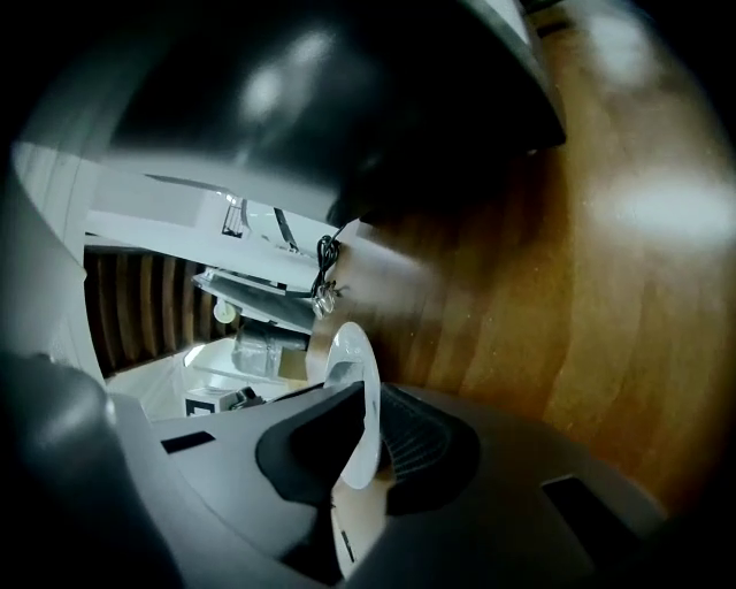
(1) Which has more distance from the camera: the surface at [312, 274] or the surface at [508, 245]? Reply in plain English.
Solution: That would be the surface at [312, 274].
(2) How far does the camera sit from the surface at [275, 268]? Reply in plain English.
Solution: The camera is 108.2 cm from the surface at [275, 268].
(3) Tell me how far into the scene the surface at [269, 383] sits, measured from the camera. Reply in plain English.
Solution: That's 299.3 cm.
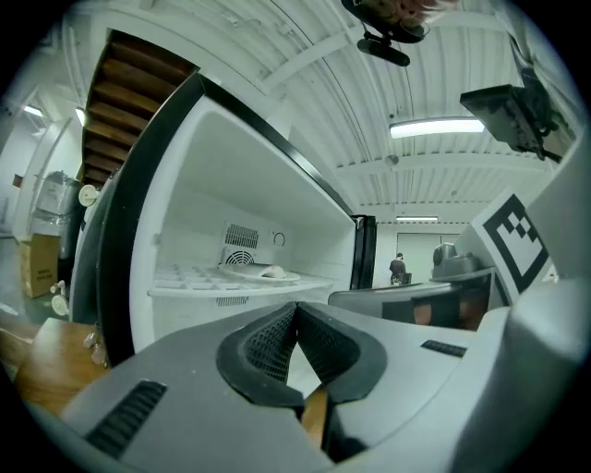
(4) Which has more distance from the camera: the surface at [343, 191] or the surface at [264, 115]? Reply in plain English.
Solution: That would be the surface at [343, 191].
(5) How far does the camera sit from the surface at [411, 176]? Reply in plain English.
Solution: The camera is 246.9 cm from the surface at [411, 176].
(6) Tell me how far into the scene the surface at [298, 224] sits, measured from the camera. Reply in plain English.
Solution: That's 44.7 cm.
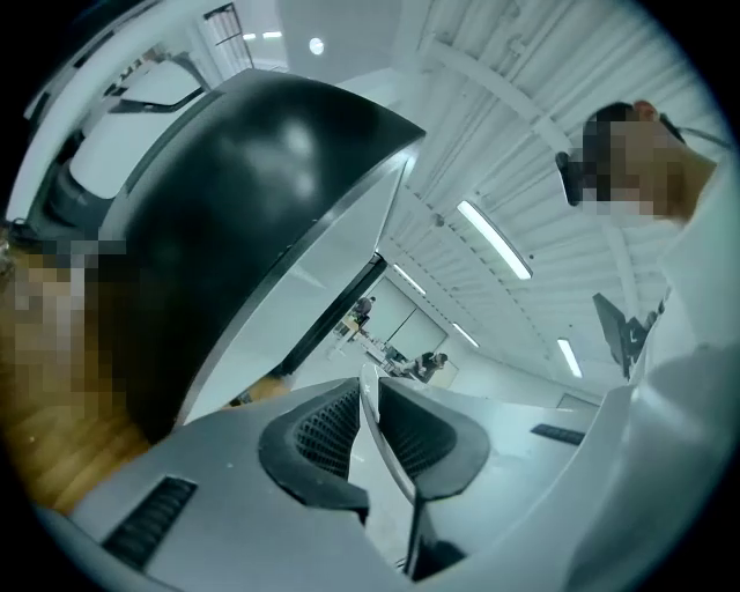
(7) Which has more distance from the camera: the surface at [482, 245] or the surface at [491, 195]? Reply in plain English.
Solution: That would be the surface at [482, 245].
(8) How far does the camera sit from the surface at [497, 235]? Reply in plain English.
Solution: The camera is 173.4 cm from the surface at [497, 235].
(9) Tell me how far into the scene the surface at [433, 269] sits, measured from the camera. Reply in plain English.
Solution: That's 455.5 cm.
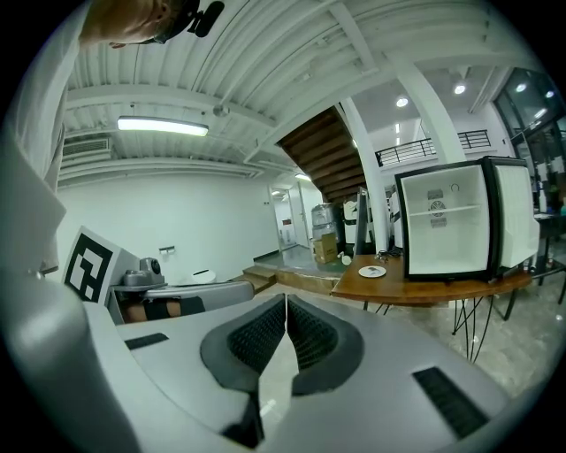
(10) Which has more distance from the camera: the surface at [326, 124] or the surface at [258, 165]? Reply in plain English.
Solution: That would be the surface at [258, 165].
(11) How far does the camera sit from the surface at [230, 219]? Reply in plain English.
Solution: The camera is 339.0 cm from the surface at [230, 219].
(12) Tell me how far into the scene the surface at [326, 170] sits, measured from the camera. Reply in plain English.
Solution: That's 318.2 cm.
